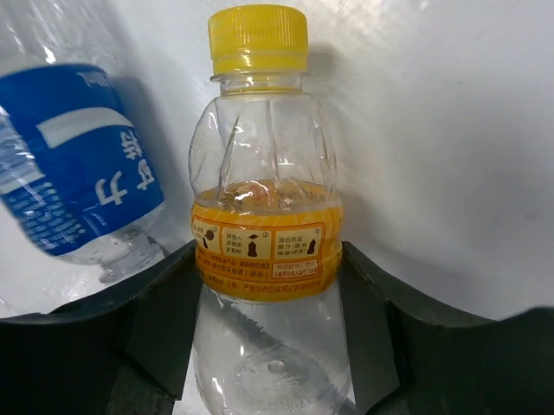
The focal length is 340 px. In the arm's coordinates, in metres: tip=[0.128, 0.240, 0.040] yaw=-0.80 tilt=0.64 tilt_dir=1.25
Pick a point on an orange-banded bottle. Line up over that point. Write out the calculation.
Orange-banded bottle: pixel (272, 356)
Going straight down, the gripper lands at: (288, 230)
Gap right in the picture ≈ 0.015 m (measured parallel to the ground, though from here the point appears left of the landing spot)
Gap up in the picture ≈ -0.022 m
Picture right, in the arm's axes = (cos(yaw), sin(yaw)) = (cos(-0.80), sin(-0.80)) = (0.697, -0.717)
Picture up, in the arm's axes = (-sin(yaw), cos(yaw)) = (0.717, 0.697)
Move = gap right · picture right + gap up · picture up = 0.015 · (0.697, -0.717) + (-0.022) · (0.717, 0.697) = (-0.005, -0.026) m
New position = tip + move = (0.128, 0.240) + (-0.005, -0.026) = (0.123, 0.214) m
Length of the move = √((-0.005)² + (-0.026)²) = 0.026 m
Lined up to begin with (within 0.02 m)? 0.026 ≥ 0.02, so no
